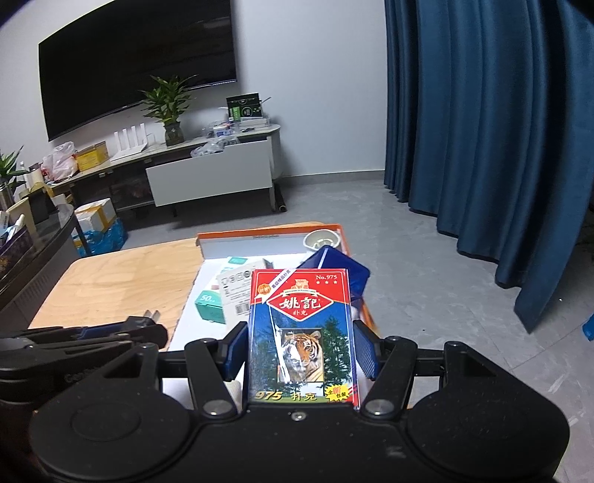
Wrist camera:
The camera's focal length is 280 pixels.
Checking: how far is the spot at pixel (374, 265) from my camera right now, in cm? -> 105.4cm
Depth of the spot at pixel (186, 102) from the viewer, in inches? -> 50.1in
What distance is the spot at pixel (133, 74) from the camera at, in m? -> 1.128m
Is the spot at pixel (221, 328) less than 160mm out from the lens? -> no
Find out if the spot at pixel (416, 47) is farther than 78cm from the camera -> yes
